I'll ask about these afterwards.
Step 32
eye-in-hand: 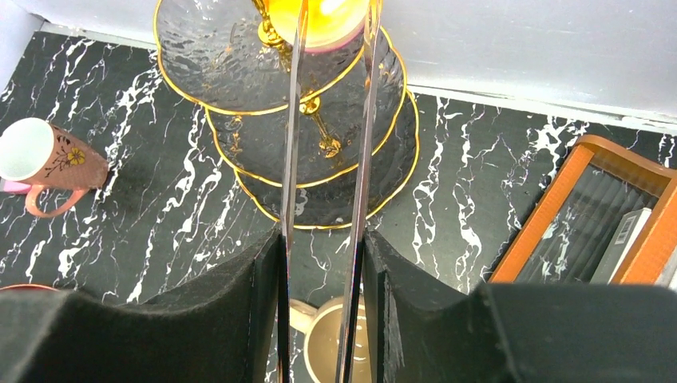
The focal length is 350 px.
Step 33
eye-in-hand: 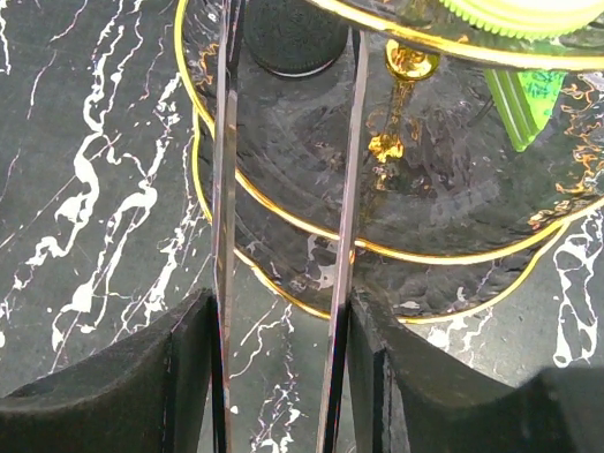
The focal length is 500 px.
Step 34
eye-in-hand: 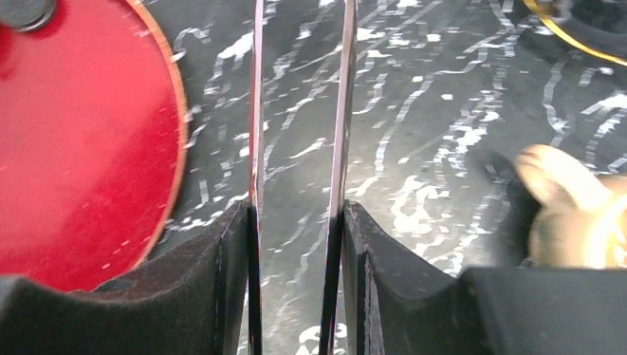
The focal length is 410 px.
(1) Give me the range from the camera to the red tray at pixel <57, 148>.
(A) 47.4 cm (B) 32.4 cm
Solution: (B) 32.4 cm
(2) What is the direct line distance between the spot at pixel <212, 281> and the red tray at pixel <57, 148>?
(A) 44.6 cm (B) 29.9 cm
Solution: (B) 29.9 cm
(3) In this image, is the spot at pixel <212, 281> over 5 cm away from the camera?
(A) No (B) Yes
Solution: (B) Yes
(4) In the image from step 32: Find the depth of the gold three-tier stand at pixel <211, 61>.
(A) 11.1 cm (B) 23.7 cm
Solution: (B) 23.7 cm
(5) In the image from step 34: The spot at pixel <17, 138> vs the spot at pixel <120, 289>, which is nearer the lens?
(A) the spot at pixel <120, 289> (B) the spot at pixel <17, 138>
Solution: (A) the spot at pixel <120, 289>
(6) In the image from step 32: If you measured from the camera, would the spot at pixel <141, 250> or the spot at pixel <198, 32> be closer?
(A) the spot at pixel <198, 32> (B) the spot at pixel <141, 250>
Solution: (A) the spot at pixel <198, 32>
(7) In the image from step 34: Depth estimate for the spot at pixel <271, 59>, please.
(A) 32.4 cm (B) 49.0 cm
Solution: (A) 32.4 cm
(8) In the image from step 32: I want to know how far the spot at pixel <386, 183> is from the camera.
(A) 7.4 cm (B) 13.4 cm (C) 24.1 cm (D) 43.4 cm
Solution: (D) 43.4 cm
